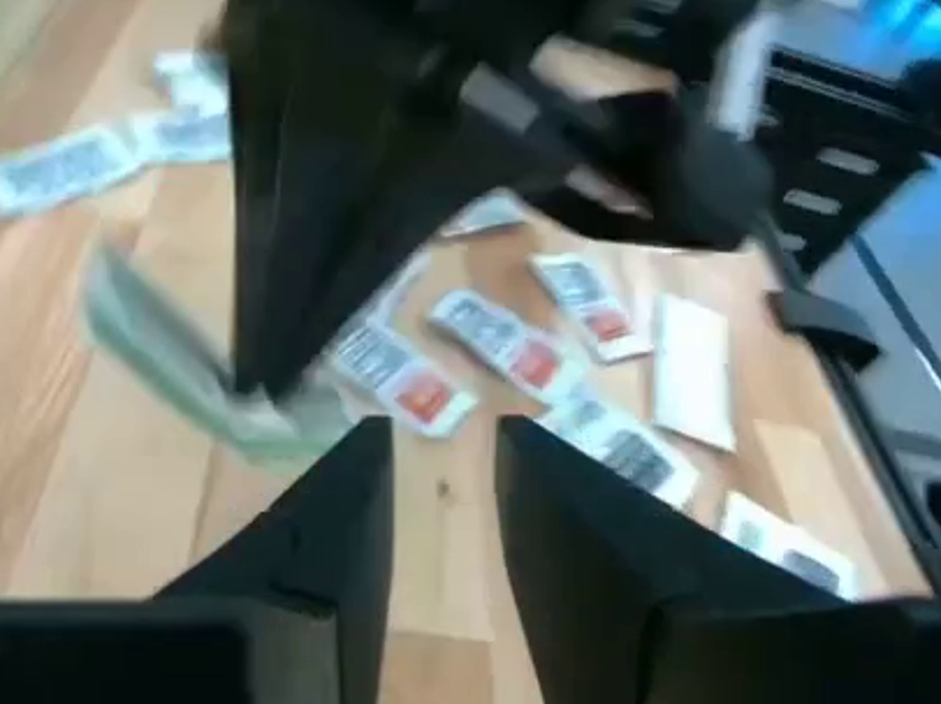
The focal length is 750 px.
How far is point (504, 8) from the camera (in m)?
0.141
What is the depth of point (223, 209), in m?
0.315
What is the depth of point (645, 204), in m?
0.177
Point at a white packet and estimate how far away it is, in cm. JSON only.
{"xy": [569, 272], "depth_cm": 35.3}
